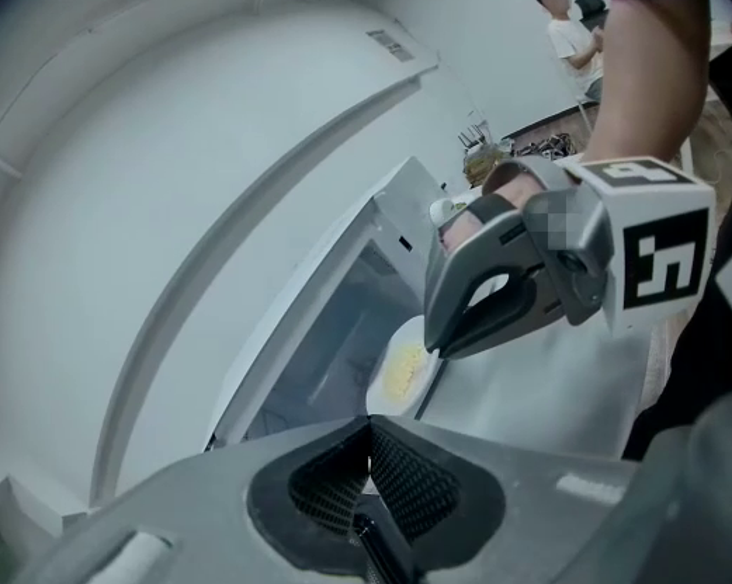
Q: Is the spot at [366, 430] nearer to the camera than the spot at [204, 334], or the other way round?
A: The spot at [366, 430]
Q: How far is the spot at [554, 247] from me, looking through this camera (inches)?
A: 3.6 inches
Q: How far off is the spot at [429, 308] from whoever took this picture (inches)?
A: 5.7 inches
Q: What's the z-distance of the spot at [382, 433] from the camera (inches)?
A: 3.5 inches
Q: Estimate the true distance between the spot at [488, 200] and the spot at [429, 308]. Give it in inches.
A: 3.3 inches
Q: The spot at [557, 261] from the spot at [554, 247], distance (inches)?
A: 0.5 inches
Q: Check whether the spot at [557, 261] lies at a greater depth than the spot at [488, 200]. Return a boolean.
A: False
